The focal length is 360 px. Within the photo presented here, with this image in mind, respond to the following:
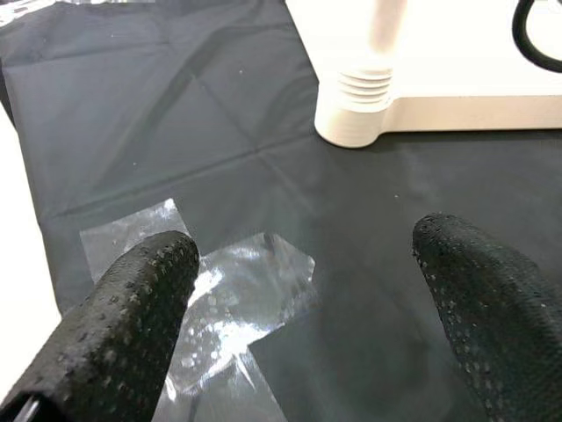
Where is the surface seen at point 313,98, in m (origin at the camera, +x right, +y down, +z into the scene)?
(0.021, -0.095, 0.305)

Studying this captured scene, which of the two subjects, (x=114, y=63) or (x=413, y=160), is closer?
(x=413, y=160)

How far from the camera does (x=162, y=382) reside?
7.5 cm

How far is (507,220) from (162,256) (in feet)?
0.719

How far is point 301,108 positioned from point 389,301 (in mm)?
176

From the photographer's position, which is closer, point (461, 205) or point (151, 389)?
point (151, 389)

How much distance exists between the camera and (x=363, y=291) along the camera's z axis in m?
0.183

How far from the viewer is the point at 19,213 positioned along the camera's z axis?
0.680 feet

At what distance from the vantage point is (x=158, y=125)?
10.38 inches

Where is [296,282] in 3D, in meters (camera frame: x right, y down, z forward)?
(0.004, 0.037, 0.184)

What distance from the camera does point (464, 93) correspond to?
268 millimetres

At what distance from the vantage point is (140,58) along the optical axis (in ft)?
1.074

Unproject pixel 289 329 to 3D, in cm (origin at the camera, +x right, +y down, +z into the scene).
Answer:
(0.1, 5.5, 16.6)

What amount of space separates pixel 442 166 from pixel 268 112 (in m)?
0.137

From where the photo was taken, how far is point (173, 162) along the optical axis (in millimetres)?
239

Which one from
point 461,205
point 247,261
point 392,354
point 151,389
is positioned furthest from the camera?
point 461,205

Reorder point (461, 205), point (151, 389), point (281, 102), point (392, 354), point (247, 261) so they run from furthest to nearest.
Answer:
1. point (281, 102)
2. point (461, 205)
3. point (247, 261)
4. point (392, 354)
5. point (151, 389)

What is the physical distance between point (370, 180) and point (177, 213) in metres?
0.125

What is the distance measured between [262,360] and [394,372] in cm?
5.8

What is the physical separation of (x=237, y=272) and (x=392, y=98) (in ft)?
0.557

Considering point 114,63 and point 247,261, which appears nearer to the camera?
point 247,261

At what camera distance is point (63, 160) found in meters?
0.232

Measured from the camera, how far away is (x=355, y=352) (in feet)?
0.529
